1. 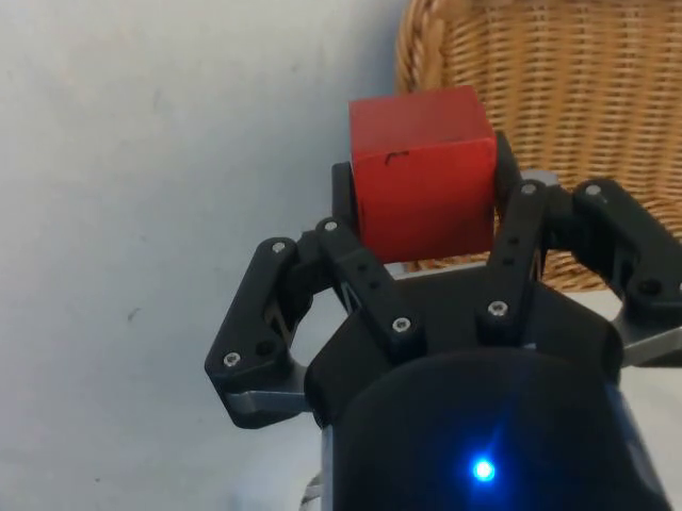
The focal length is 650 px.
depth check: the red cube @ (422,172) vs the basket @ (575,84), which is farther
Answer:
basket
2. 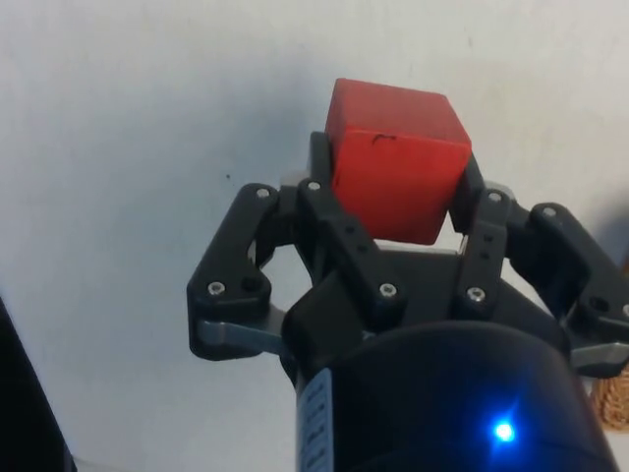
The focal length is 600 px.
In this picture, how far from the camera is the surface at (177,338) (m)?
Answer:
0.475
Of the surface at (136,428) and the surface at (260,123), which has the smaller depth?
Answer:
surface at (260,123)
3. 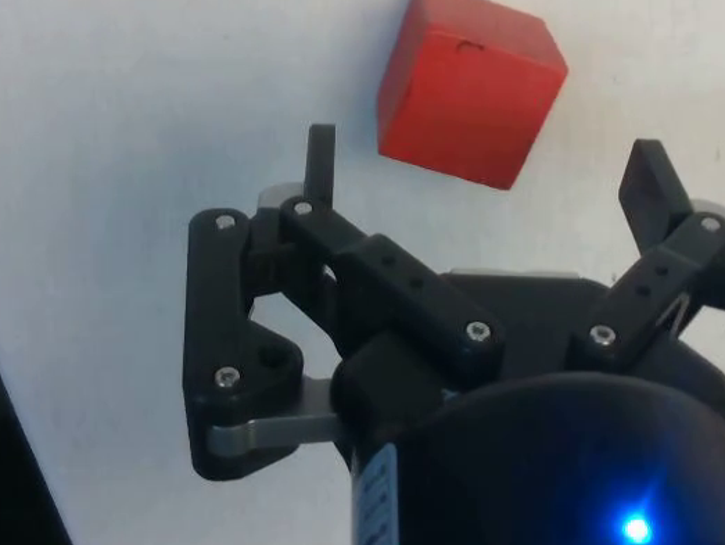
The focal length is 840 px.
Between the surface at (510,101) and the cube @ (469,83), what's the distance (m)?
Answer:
0.016
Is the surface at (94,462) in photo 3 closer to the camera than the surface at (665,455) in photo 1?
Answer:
Yes
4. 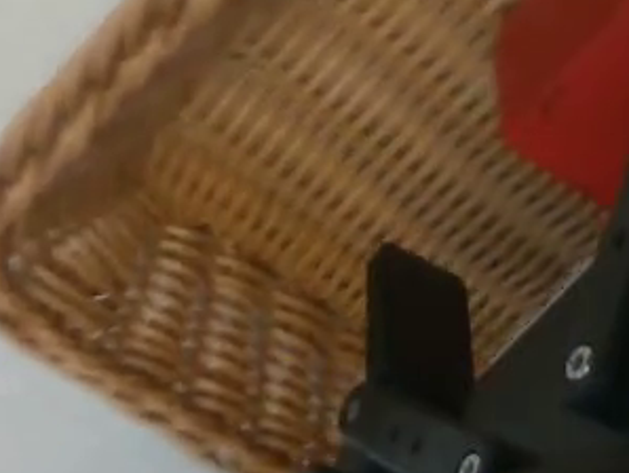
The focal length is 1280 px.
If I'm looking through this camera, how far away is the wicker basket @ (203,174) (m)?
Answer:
0.358
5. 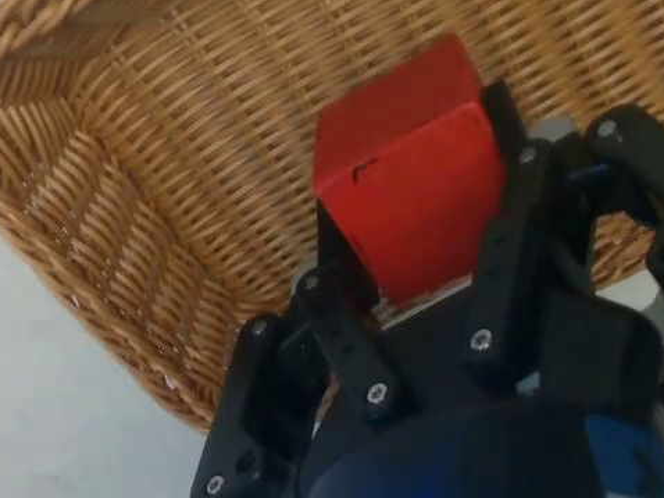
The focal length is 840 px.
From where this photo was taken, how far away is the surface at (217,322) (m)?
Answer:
0.362
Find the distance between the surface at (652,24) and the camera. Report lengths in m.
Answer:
0.322
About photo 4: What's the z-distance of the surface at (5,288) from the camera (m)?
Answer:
0.323
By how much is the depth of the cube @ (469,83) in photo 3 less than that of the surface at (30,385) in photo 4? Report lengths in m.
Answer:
0.154
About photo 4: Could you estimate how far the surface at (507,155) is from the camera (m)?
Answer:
0.344
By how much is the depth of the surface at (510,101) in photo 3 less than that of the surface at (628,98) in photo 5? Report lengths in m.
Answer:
0.055
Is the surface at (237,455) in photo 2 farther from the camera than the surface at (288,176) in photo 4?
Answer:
Yes
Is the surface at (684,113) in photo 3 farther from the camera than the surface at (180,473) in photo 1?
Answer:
No
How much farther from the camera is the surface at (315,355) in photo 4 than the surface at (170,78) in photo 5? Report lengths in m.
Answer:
0.051
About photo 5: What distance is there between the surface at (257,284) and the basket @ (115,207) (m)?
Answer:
0.072
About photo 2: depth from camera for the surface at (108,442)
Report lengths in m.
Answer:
0.549
